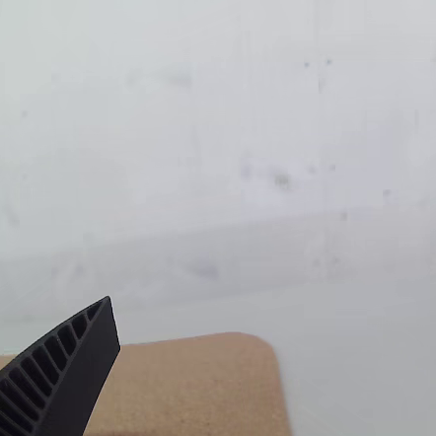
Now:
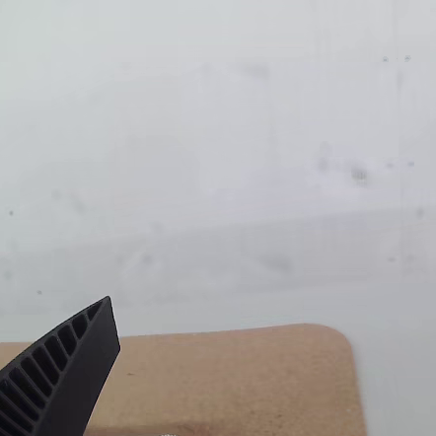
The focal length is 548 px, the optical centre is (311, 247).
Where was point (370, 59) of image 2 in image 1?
[291, 65]
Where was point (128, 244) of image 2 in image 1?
[60, 255]
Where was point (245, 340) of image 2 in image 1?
[172, 350]
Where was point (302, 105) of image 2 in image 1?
[224, 113]
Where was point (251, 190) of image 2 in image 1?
[175, 199]
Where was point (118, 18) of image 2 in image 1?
[48, 31]
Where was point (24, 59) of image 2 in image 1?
out of view
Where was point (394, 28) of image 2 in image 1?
[315, 33]
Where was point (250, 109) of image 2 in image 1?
[173, 119]
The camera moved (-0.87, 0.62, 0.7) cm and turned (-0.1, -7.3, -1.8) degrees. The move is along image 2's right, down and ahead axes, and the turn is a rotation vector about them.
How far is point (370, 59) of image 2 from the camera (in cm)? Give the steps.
Same point in image 1: (291, 65)
Lens distortion: too large to triangulate
Depth: about 66.4 cm
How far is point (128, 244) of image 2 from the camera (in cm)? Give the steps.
Same point in image 1: (60, 255)
Lens distortion: too large to triangulate
Depth: about 80.0 cm
